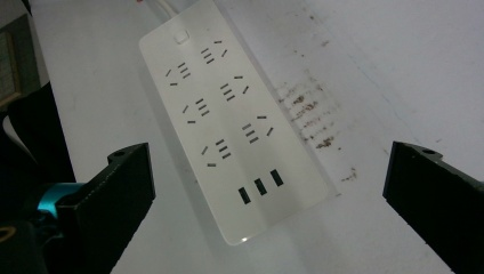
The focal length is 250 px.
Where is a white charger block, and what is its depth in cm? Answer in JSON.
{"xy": [260, 180], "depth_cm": 18.7}
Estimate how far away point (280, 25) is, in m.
0.248
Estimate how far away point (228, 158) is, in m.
0.198
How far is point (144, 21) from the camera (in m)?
0.291
